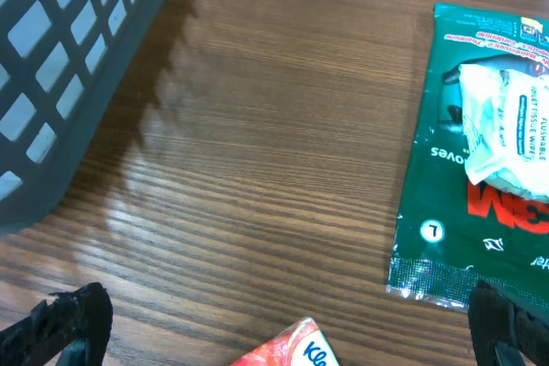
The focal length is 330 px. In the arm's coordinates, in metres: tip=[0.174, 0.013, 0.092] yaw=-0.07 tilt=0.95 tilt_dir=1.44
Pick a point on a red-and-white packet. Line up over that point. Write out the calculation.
Red-and-white packet: at (298, 349)
Spot straight below the gripper: (279, 329)
Offset right in the image ≈ 0.010 m
Offset up in the image ≈ -0.011 m
Image right, in the arm's axes = (cos(yaw), sin(yaw)) = (cos(-0.07), sin(-0.07)) = (0.998, -0.070)
Image up, in the arm's axes = (-sin(yaw), cos(yaw)) = (0.070, 0.998)
Move = offset right * image right + offset up * image up = 0.010 * (0.998, -0.070) + (-0.011) * (0.070, 0.998) = (0.009, -0.012) m
New position = tip + move = (0.174, 0.013) + (0.009, -0.012) = (0.183, 0.001) m
Distance to move = sqrt(0.009^2 + (-0.012)^2) = 0.015 m
Lined up to begin with (within 0.02 m)? 0.015 < 0.02, so yes
